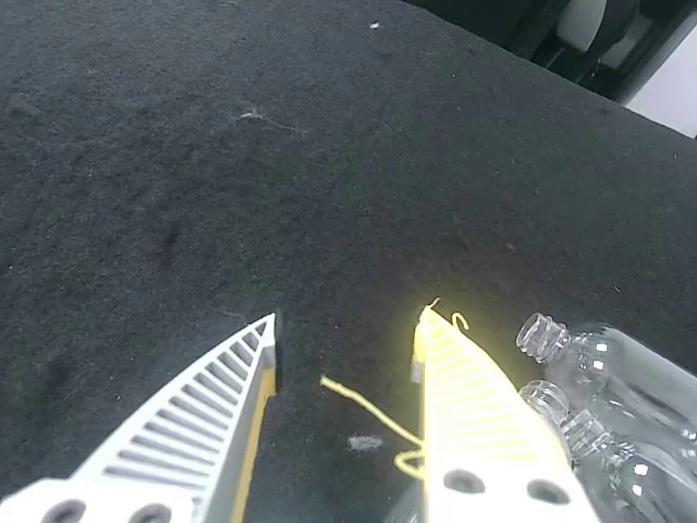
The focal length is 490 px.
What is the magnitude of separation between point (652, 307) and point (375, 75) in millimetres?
221

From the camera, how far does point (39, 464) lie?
16.8 centimetres

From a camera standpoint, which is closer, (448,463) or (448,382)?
(448,463)

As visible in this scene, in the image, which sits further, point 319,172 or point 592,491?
point 319,172

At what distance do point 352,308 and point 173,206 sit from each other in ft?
0.326

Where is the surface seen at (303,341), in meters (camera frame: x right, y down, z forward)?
(-0.014, 0.038, 0.214)

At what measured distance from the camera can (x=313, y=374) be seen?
20.7 cm

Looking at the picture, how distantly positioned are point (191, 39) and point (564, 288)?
0.268 meters

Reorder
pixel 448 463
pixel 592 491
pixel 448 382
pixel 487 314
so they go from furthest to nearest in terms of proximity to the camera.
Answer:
1. pixel 487 314
2. pixel 592 491
3. pixel 448 382
4. pixel 448 463

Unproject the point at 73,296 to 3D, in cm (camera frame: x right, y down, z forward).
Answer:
(-10.7, 1.7, 20.4)

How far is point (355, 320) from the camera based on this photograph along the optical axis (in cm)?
22.6

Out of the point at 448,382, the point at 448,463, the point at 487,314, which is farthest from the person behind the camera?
the point at 487,314

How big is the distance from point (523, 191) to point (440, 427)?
0.796ft

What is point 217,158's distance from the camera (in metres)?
0.264

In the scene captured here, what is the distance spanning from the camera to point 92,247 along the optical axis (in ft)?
0.715

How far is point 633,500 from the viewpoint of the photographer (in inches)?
6.85

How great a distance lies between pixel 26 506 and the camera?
0.069 m

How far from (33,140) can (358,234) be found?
16.7cm

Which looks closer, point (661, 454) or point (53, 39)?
point (661, 454)

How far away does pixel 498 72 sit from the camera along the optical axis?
1.245 ft

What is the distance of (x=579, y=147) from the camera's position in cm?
34.7

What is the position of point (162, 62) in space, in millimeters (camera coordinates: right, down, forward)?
(-103, -115, 297)

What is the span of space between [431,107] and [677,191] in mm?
184
